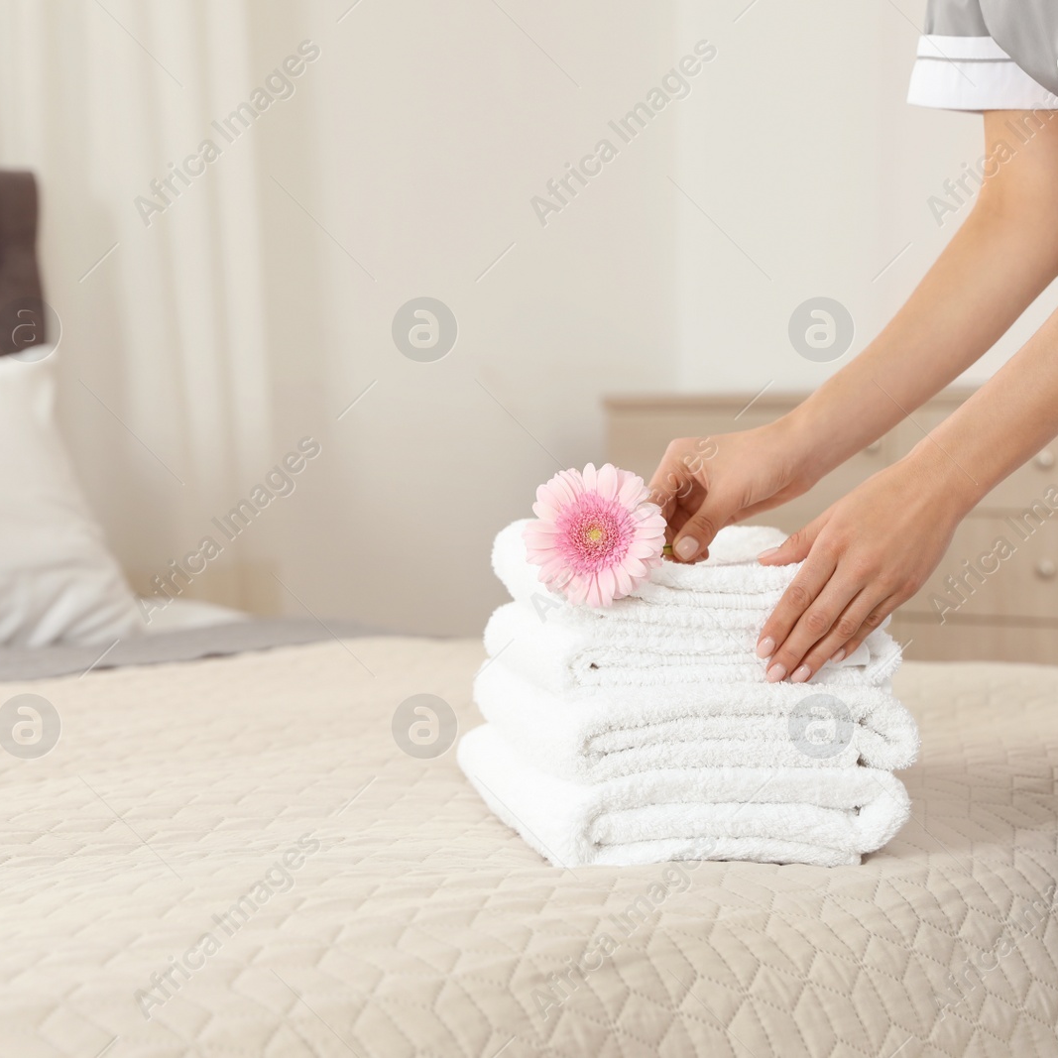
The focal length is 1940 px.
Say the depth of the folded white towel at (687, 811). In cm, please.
120 centimeters.

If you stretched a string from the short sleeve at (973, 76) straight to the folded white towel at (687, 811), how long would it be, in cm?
61 centimeters.

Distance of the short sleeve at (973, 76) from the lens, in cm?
144 centimeters.

